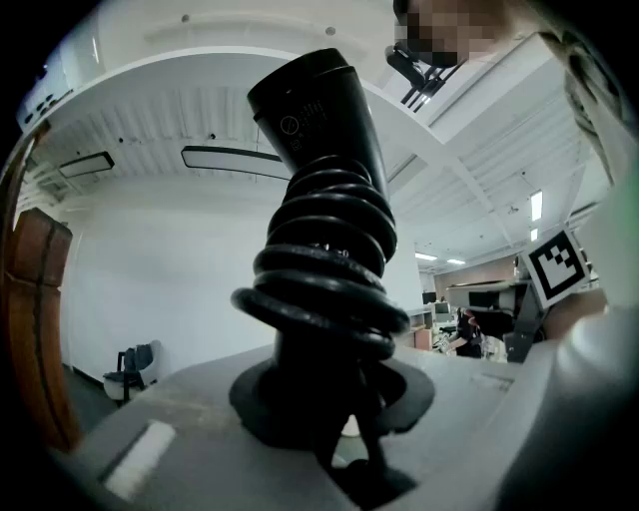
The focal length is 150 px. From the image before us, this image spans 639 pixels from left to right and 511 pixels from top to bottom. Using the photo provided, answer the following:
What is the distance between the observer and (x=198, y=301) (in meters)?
1.09

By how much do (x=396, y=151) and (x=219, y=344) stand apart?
246.0 centimetres

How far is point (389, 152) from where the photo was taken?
1.25 metres

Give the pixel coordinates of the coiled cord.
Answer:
(328, 288)

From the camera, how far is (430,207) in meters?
2.08

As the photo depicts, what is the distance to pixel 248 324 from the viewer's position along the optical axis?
119.9 centimetres

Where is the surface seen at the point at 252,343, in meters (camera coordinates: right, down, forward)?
(-0.622, 0.765, 1.161)

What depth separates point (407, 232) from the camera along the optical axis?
2.46 m

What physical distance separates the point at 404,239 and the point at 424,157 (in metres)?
1.45

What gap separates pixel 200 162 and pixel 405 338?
2.95m

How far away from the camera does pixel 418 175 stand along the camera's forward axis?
142.2cm

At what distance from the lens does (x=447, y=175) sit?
1.41 m

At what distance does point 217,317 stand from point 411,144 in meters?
2.30

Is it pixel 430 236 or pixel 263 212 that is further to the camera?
pixel 430 236

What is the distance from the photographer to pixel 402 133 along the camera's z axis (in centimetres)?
94.4

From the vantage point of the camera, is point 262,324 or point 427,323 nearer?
point 262,324

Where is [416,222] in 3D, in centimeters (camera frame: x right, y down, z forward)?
(179.9, -68.2, 255.2)

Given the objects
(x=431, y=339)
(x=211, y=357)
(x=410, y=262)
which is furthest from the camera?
(x=410, y=262)
